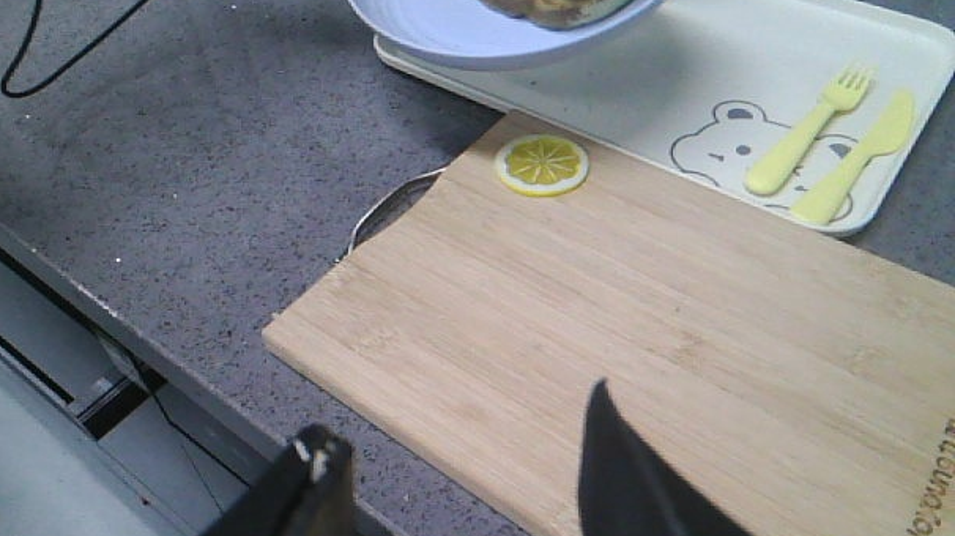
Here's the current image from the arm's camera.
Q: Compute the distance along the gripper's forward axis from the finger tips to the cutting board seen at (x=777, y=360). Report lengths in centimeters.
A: About 24.7 cm.
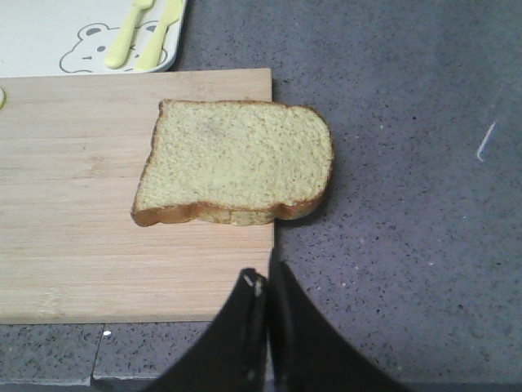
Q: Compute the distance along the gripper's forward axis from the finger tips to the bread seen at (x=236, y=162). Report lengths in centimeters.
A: About 18.9 cm.
